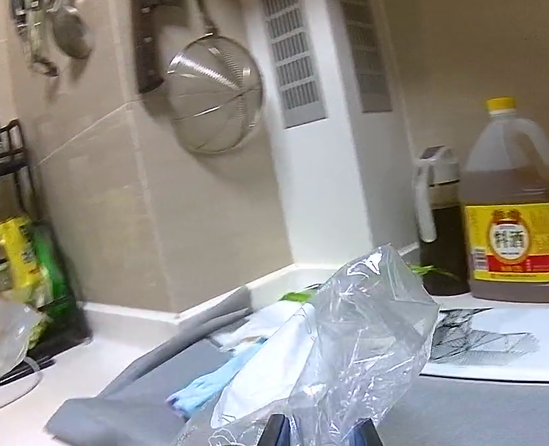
the point at column 232, row 251 depth estimate (m): 0.677
lens-to-point at column 243, row 280 distance (m): 0.684
the point at column 463, row 435 depth (from camera) (m): 0.296
camera-nearest of the point at column 289, row 378 and the point at column 276, row 262: point at column 289, row 378
the point at column 63, row 351 distance from lens (m): 0.766
